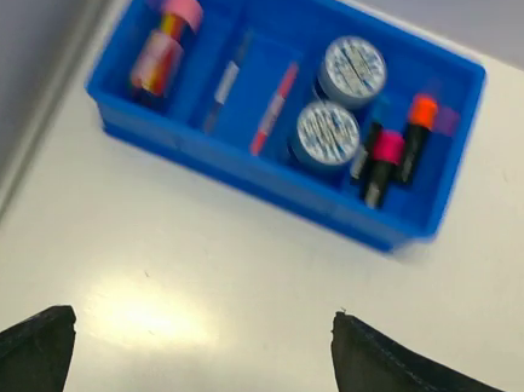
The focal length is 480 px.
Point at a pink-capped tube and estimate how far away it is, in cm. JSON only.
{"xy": [161, 47], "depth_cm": 47.7}
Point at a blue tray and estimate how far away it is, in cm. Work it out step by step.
Location: (231, 165)
Endpoints: (119, 22), (458, 167)
Size in the image = sqrt((458 - 119)**2 + (167 - 22)**2) = 369 px
True size ~ 34.8 cm
Distance from the camera = focal length * true size / size in the image = 480 * 34.8 / 369 = 45.3 cm
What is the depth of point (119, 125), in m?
0.47
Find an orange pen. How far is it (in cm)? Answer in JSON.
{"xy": [275, 108], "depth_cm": 51.6}
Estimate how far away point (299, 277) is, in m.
0.50
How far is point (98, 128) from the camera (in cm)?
50.3
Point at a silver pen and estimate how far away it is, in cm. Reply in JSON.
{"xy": [225, 81], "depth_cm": 51.8}
